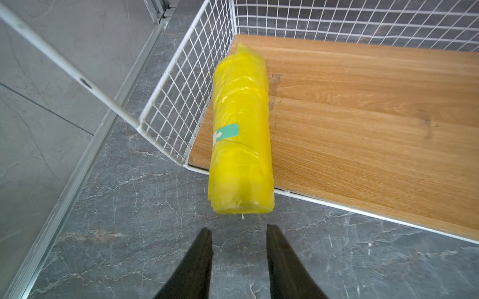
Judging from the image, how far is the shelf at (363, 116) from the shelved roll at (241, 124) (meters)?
0.136m
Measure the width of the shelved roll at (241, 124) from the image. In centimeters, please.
4.4cm
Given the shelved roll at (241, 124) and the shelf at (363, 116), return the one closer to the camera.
The shelved roll
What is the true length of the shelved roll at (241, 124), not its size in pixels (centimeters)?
13.4cm
